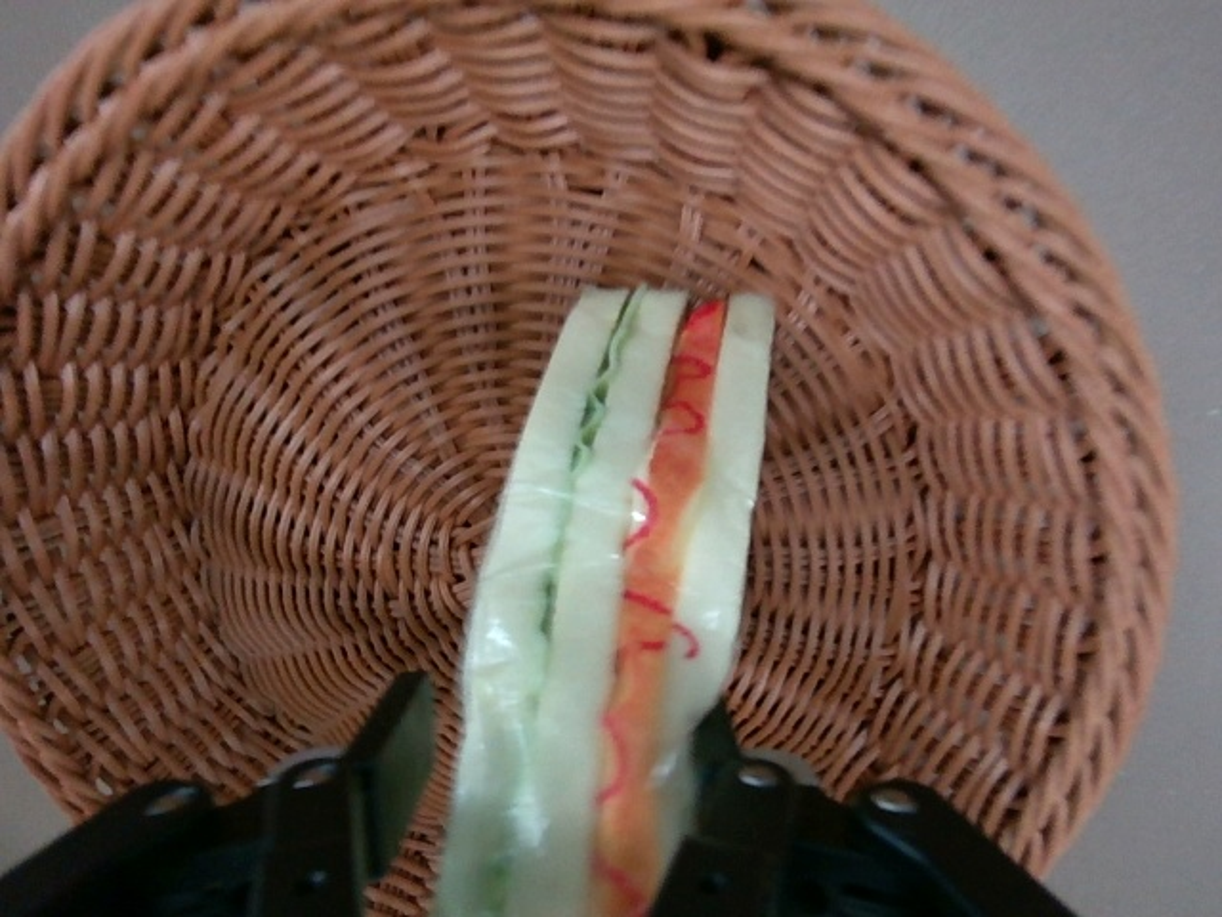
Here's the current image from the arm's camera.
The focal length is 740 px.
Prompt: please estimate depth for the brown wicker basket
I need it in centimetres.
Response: 20.0

